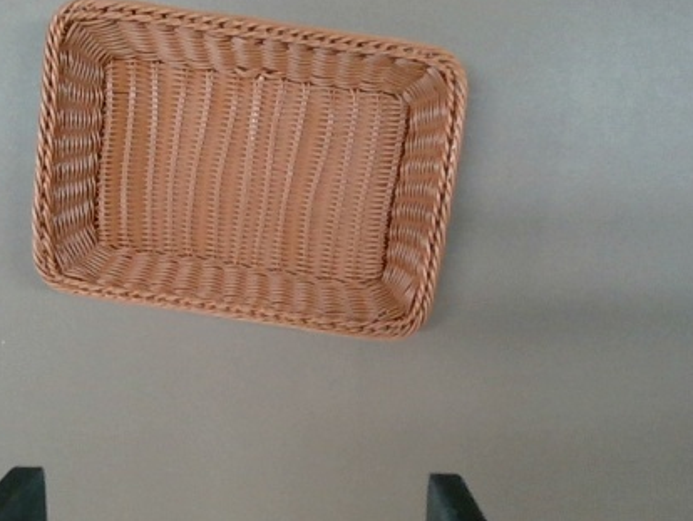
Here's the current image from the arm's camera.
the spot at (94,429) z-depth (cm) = 62.0
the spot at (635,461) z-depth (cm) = 67.0
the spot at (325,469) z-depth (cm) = 64.6
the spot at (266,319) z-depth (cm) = 55.3
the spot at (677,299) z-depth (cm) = 64.6
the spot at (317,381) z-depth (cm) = 63.0
